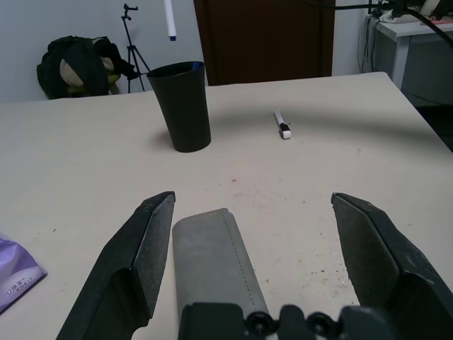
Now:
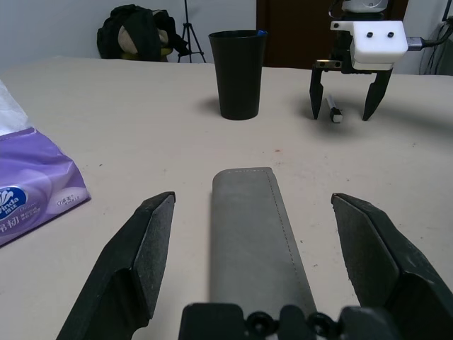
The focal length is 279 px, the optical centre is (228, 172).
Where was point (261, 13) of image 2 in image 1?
[203, 26]
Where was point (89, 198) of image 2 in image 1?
[45, 275]
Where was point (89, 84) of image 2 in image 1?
[33, 133]
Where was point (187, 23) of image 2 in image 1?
[130, 45]
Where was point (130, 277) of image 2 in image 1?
on the gripper
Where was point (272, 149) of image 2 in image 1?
[228, 180]
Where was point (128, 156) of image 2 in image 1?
[83, 214]
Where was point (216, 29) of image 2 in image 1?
[162, 47]
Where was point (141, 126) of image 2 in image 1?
[93, 175]
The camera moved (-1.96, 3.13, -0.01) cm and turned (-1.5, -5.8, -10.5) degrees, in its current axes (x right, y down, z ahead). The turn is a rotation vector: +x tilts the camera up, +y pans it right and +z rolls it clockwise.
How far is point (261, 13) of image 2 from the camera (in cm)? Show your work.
Match in image 1: (203, 26)
Lens distortion: small
With the camera's turn undone = (203, 26) rotated by (1.5, 5.8, 10.5) degrees = (259, 17)
Disparity in y = 17 - 13 = 4 px, too small to triangulate
Depth by eye ≈ 205.3 cm
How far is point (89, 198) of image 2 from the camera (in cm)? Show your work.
Match in image 1: (45, 275)
Lens distortion: small
With the camera's turn undone = (45, 275) rotated by (1.5, 5.8, 10.5) degrees = (70, 231)
Disparity in y = 231 - 198 = 33 px
Pixels from centre = 231 - 172 = 59 px
Depth = (focal length · move down - pixels from centre · move ahead) / disparity = (279 · 3.13 - 59 · (-0.01)) / 33 = (873.27 - (-0.59)) / 33 = 873.86 / 33 = 26.5 cm
